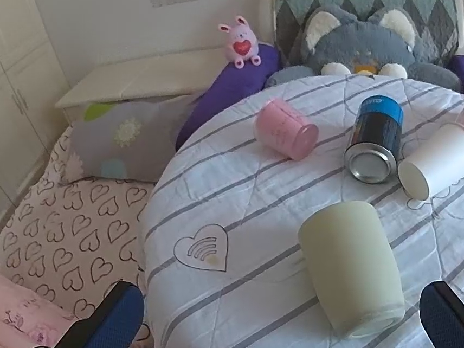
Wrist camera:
Of the pink cup located at 282,128 and the white paper cup located at 450,153, which lies nearer to the camera?
Answer: The white paper cup, it seems.
Tell me how long the pink cup located at 282,128 is, end to end. (Unit: inches)
Answer: Probably 3.4 in.
How wide should I open the fingers to get around the pink cup located at 282,128 (inches)?
Answer: Around 2.3 in, I'd say.
What's the camera's distance to the dark blue-capped can (inches)?
Answer: Depth: 14.8 in.
